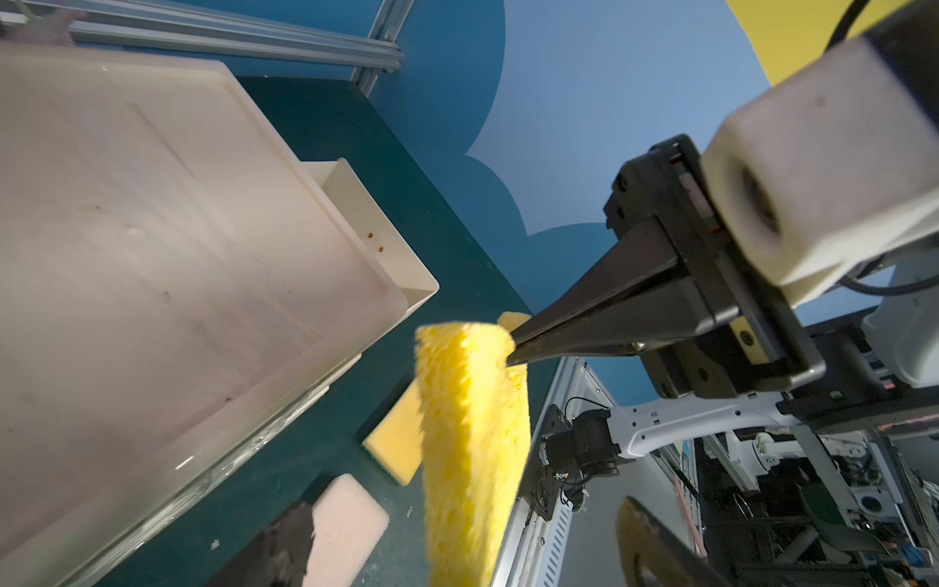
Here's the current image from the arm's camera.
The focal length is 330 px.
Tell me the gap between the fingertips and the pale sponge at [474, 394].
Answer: About 2.9 cm.
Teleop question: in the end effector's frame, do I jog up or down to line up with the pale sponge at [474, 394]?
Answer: Up.
